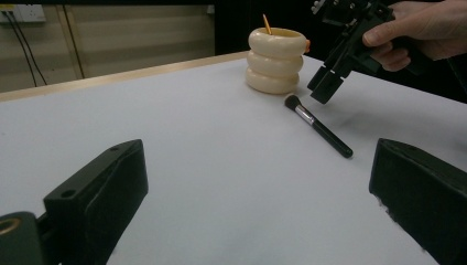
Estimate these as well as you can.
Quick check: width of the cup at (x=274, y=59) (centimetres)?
9.6
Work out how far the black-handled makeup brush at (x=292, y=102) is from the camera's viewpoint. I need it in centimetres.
38.5
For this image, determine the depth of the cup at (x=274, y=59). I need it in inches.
15.6
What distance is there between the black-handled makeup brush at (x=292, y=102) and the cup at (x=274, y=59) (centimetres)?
7.9
